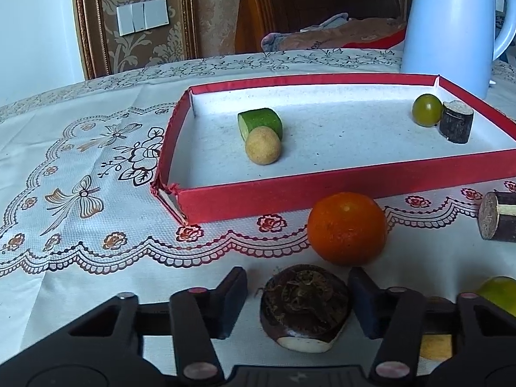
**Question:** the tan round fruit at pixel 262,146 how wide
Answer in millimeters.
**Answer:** 28 millimeters wide.

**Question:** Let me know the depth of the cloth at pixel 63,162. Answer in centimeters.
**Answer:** I'd estimate 27.5 centimeters.

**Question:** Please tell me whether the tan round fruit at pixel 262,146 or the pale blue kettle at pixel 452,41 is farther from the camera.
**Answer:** I'd go with the pale blue kettle.

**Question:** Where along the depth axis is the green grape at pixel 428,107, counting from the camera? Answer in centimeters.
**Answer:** It's 30.4 centimeters away.

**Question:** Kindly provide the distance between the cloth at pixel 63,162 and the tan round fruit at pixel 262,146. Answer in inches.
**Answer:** Just about 8.5 inches.

